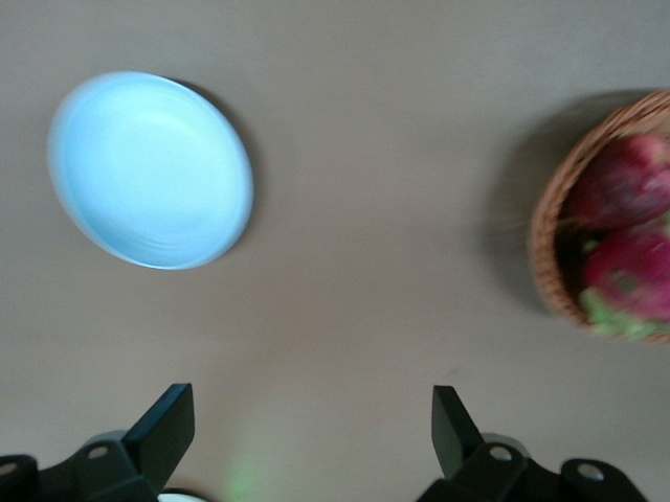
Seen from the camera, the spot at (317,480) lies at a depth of 0.59m.
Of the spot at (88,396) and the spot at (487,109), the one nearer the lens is the spot at (487,109).
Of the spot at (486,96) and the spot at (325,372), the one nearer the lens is the spot at (486,96).
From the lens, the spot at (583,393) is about 0.52m away.
